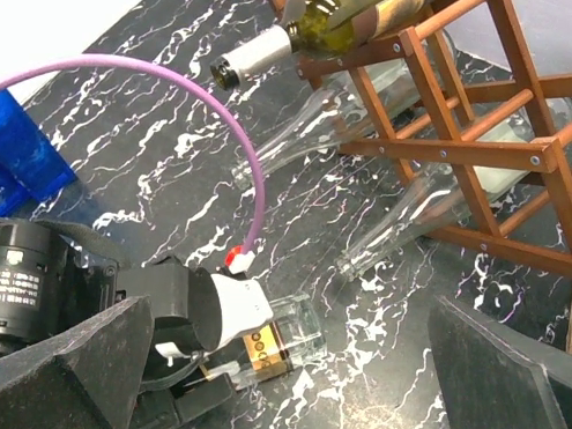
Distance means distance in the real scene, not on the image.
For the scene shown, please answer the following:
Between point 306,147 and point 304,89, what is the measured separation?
185 mm

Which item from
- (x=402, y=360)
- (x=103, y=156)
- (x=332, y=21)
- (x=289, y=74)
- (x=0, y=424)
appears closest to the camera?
(x=0, y=424)

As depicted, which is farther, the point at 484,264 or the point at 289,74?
the point at 289,74

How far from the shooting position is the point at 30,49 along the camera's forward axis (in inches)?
30.87

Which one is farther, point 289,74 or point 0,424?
point 289,74

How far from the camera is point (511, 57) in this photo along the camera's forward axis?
0.47 m

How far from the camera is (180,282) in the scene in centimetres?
29.7

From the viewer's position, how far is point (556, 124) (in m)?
0.52

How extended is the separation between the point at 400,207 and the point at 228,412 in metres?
0.28

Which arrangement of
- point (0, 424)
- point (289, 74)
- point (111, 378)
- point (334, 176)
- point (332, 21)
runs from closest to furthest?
point (0, 424) < point (111, 378) < point (332, 21) < point (334, 176) < point (289, 74)

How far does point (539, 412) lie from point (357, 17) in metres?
0.42

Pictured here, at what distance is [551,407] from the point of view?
0.08m

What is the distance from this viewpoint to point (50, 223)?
30.5 cm

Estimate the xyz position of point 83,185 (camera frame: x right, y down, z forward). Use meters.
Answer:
(-0.268, -0.038, 0.672)

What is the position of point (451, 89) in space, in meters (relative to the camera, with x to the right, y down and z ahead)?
(0.190, -0.142, 0.577)

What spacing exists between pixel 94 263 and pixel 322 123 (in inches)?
12.58

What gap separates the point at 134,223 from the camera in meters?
0.64

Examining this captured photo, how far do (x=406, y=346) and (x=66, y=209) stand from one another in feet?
1.50

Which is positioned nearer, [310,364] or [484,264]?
[310,364]

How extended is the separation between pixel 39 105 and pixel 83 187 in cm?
17.5

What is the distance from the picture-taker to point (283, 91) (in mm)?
723

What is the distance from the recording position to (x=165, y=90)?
2.441ft

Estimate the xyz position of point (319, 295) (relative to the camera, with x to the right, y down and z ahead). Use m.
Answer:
(0.039, 0.093, 0.568)
